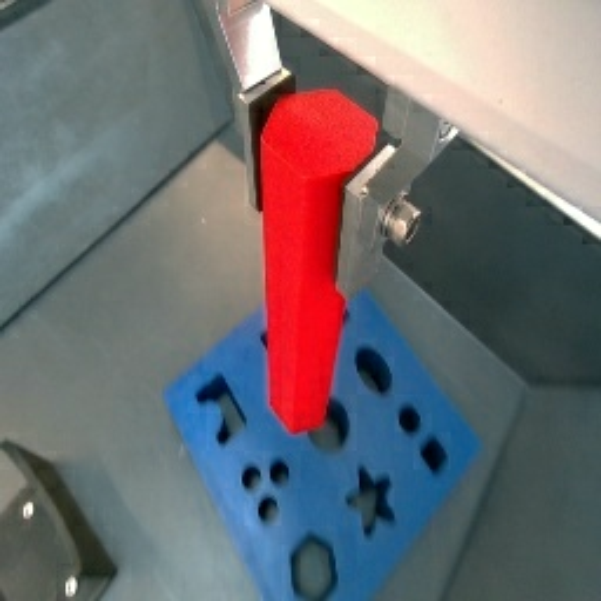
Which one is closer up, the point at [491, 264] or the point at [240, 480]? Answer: the point at [240, 480]
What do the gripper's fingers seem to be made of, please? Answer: They seem to be made of metal.
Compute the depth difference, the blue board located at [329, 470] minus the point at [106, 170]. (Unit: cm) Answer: -14.8 centimetres
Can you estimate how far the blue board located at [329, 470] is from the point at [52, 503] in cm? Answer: 25.1 centimetres
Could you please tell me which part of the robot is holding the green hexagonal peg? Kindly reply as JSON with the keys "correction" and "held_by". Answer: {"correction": "The hexagonal peg is red, not green.", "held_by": "the gripper's two fingers"}
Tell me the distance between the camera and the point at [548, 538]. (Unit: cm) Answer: 32.6 centimetres
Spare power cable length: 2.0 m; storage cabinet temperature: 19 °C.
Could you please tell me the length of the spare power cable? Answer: 2.0 m
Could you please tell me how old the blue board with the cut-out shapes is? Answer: I'm sorry, but I can't tell the board's age from a photo.
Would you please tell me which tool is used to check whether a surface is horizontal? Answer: A spirit level.
